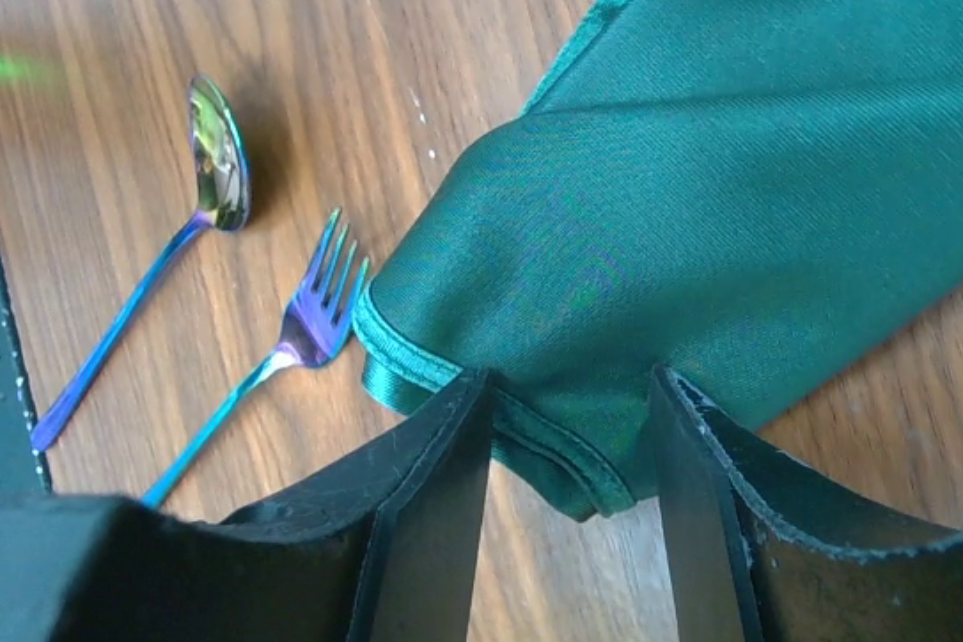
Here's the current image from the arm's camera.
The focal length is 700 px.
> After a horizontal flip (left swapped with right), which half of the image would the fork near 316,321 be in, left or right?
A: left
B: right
B: right
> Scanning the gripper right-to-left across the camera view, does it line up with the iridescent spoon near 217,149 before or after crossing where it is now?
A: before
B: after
B: after
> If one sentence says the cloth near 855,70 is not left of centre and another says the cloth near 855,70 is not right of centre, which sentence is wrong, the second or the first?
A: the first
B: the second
B: the second
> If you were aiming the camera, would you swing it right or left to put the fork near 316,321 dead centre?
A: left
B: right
A: left
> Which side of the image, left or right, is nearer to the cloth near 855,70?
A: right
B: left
A: right
